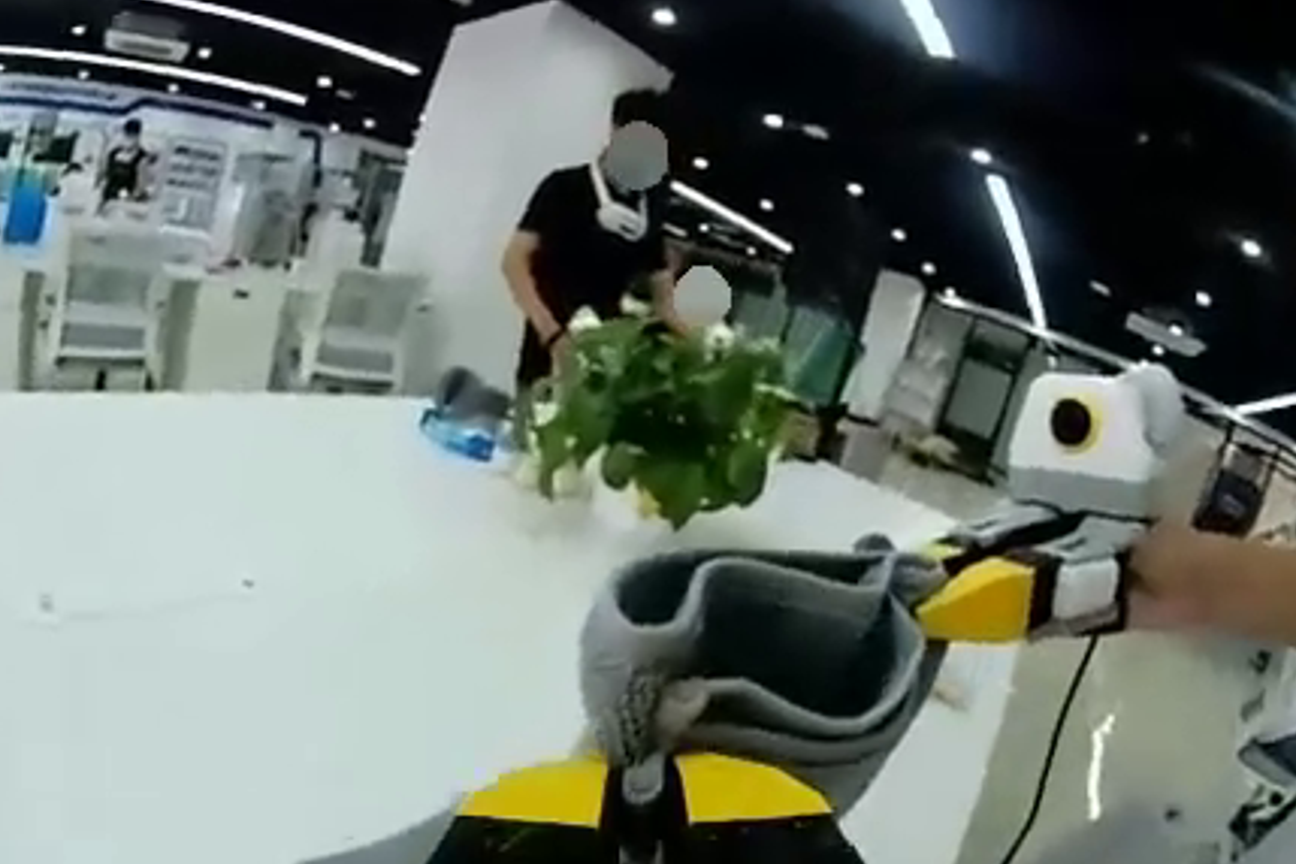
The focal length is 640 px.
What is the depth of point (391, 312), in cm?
271.0
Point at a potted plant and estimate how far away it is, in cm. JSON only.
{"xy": [681, 415], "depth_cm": 80.5}
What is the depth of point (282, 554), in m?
0.557
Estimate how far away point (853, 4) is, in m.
2.558
